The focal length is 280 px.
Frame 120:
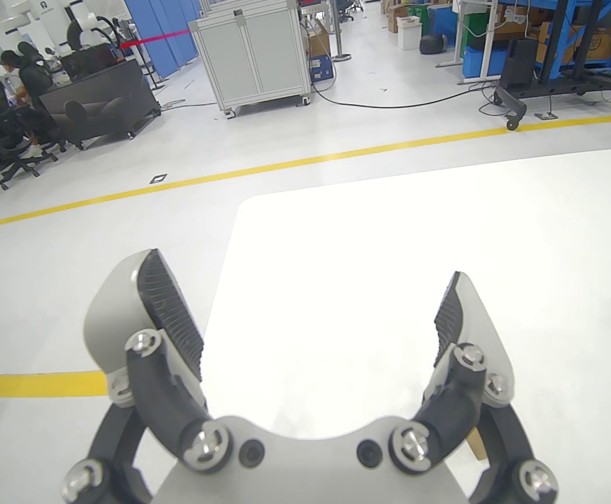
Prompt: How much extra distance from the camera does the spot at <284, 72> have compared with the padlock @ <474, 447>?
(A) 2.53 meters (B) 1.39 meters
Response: (A)

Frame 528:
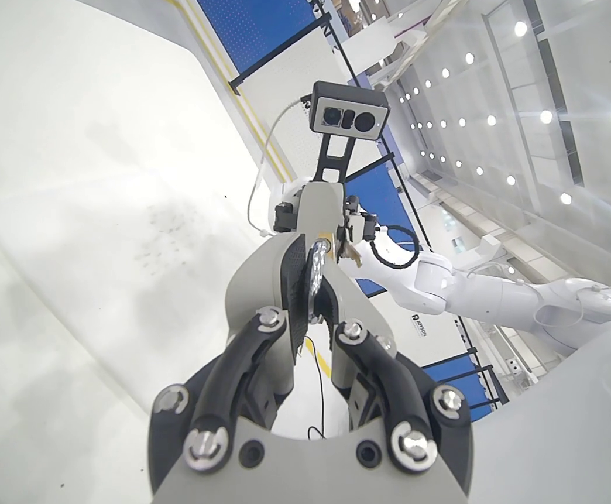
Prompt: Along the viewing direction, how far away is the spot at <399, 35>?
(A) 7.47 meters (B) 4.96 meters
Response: (B)

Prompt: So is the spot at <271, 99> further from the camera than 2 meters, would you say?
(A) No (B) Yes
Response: (B)

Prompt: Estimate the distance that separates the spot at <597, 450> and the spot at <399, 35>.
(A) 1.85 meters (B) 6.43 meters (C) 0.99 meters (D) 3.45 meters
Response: (B)

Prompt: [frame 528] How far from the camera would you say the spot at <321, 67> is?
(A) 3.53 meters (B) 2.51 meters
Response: (B)

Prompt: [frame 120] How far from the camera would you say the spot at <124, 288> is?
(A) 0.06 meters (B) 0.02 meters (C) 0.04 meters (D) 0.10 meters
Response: (D)

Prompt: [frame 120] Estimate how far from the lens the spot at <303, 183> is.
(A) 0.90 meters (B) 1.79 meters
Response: (B)

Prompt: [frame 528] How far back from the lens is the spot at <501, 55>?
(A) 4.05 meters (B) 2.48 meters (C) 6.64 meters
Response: (A)

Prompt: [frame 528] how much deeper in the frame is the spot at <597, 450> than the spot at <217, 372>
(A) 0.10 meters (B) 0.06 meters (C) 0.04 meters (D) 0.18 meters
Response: (D)

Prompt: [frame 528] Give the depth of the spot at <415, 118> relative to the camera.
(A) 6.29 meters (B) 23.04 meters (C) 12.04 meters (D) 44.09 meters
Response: (A)

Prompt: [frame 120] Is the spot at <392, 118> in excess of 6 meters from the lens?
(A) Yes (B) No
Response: (B)

